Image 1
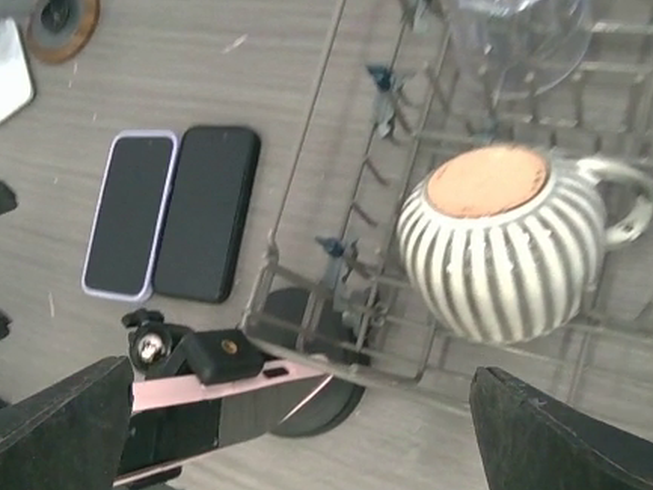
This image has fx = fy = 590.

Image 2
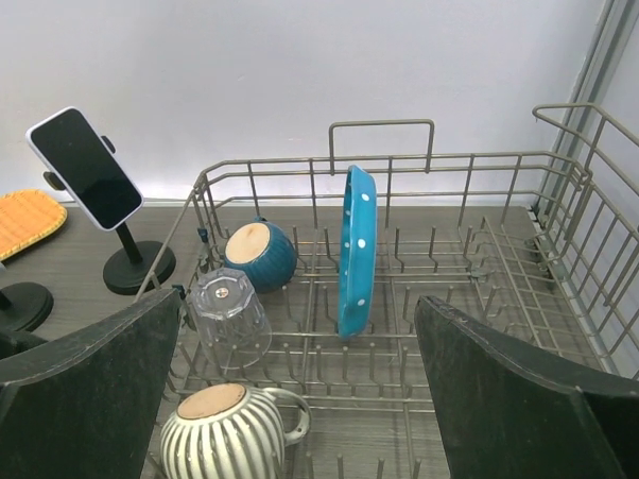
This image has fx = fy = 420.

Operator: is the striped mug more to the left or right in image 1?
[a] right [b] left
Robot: a
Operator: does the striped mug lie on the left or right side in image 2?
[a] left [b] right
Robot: a
